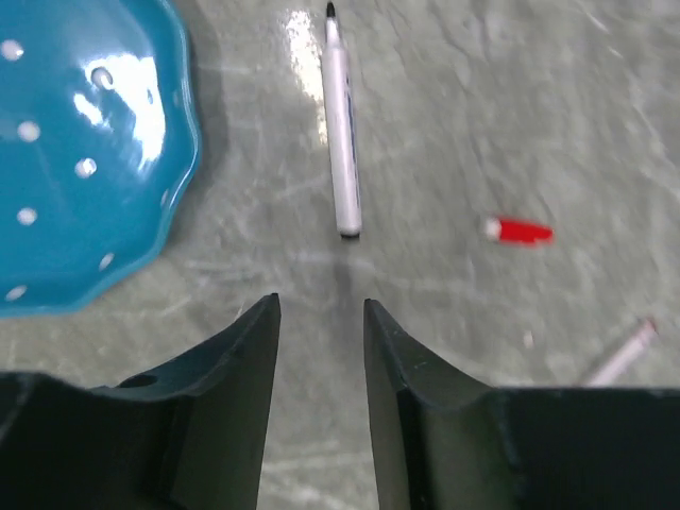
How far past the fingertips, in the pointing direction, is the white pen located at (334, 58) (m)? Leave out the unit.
0.113
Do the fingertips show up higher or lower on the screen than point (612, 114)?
lower
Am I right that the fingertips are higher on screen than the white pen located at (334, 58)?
no
